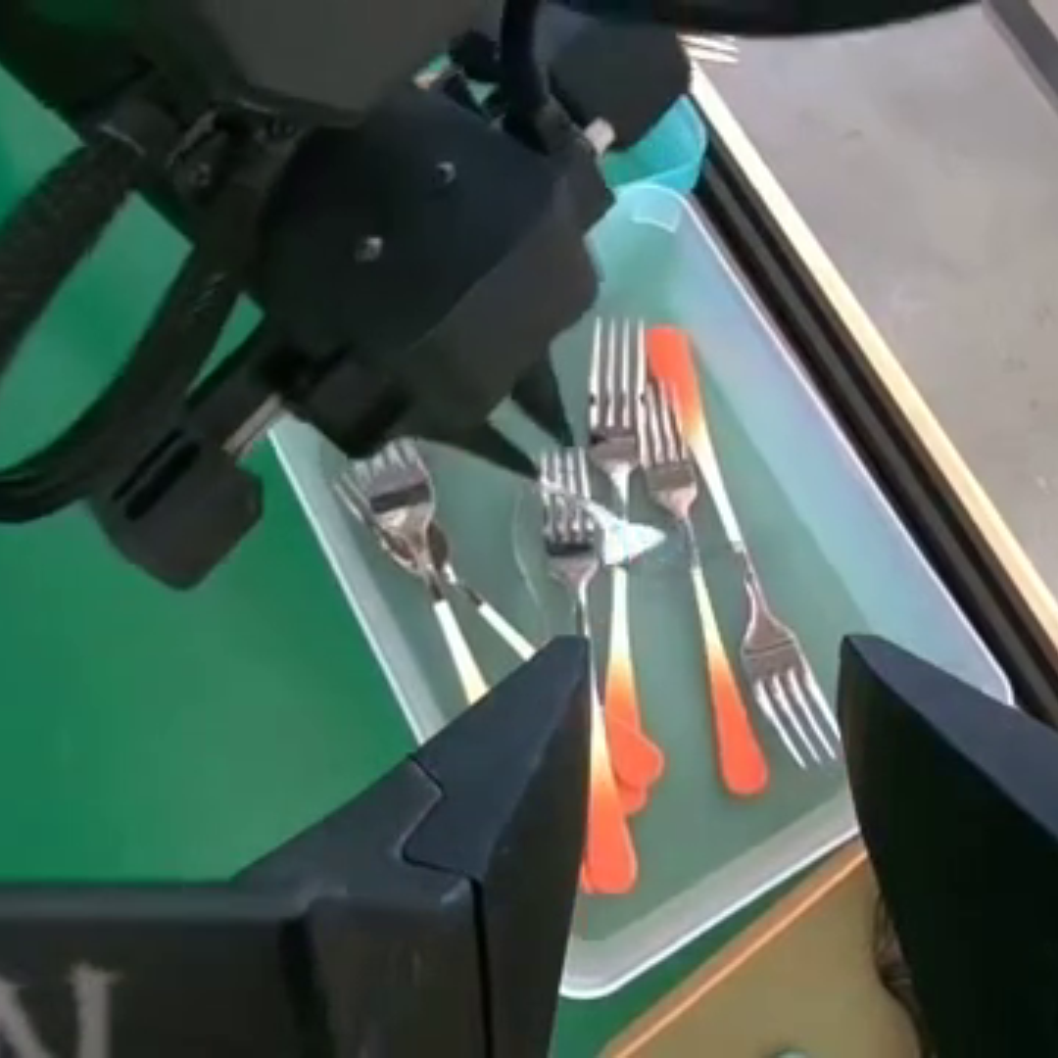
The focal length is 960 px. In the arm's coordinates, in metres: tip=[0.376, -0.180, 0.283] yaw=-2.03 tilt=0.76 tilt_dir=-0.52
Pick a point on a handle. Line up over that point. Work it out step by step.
Handle: pixel (742, 750)
Spot straight below the gripper: (636, 857)
Gap right in the picture ≈ 0.041 m
Gap up in the picture ≈ 0.041 m
Picture right, in the arm's axes = (cos(yaw), sin(yaw)) = (cos(-2.03), sin(-2.03)) = (-0.443, -0.896)
Picture up, in the arm's axes = (-sin(yaw), cos(yaw)) = (0.896, -0.443)
Move = gap right * picture right + gap up * picture up = 0.041 * (-0.443, -0.896) + 0.041 * (0.896, -0.443) = (0.019, -0.055) m
New position = tip + move = (0.376, -0.180) + (0.019, -0.055) = (0.395, -0.235) m
Distance to move = sqrt(0.019^2 + (-0.055)^2) = 0.058 m
Lined up already (within 0.02 m)? 0.058 >= 0.02, so no
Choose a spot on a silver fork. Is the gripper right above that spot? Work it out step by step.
Silver fork: pixel (389, 498)
Spot straight below the gripper: (636, 857)
Gap right in the picture ≈ -0.105 m
Gap up in the picture ≈ 0.142 m
Picture right, in the arm's axes = (cos(yaw), sin(yaw)) = (cos(-2.03), sin(-2.03)) = (-0.443, -0.896)
Picture up, in the arm's axes = (-sin(yaw), cos(yaw)) = (0.896, -0.443)
Move = gap right * picture right + gap up * picture up = -0.105 * (-0.443, -0.896) + 0.142 * (0.896, -0.443) = (0.174, 0.031) m
New position = tip + move = (0.376, -0.180) + (0.174, 0.031) = (0.550, -0.149) m
Distance to move = sqrt(0.174^2 + 0.031^2) = 0.177 m
Lined up (within 0.02 m)? 0.177 >= 0.02, so no
